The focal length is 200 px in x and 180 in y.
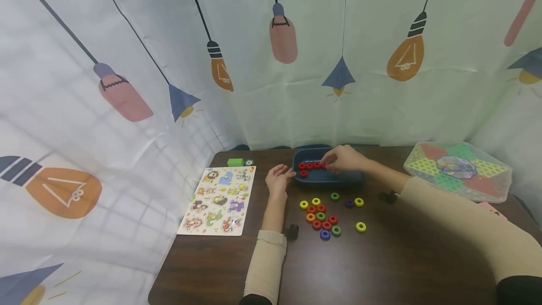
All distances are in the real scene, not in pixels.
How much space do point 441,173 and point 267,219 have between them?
0.578 metres

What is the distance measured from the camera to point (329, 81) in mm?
609

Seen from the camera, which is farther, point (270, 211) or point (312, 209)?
point (312, 209)

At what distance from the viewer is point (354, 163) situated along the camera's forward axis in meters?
0.520

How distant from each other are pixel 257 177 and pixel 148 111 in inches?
16.91

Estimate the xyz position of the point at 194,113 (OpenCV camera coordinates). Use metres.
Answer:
(-0.309, -0.160, 0.714)

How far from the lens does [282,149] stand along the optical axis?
0.901 metres

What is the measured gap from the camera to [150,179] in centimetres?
54.9

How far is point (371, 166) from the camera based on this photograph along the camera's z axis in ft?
1.625

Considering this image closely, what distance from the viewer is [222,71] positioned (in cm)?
62.9

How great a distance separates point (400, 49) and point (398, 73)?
7.1 centimetres

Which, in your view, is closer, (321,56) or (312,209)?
(321,56)

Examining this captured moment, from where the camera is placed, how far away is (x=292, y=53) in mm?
562

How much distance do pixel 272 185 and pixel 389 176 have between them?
31.4 centimetres

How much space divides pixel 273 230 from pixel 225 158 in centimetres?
46.8

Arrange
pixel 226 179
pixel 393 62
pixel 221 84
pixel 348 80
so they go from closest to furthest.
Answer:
pixel 393 62 < pixel 348 80 < pixel 221 84 < pixel 226 179

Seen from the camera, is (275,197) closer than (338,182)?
Yes

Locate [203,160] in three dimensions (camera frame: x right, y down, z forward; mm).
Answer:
(-313, 36, 818)

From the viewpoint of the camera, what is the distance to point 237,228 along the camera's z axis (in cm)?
62.0

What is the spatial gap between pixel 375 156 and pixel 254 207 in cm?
74.5

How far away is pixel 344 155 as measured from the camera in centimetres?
54.4

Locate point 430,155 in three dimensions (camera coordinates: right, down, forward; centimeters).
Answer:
(53.8, 1.3, 69.7)

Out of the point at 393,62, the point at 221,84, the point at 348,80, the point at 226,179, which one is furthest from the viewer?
the point at 226,179
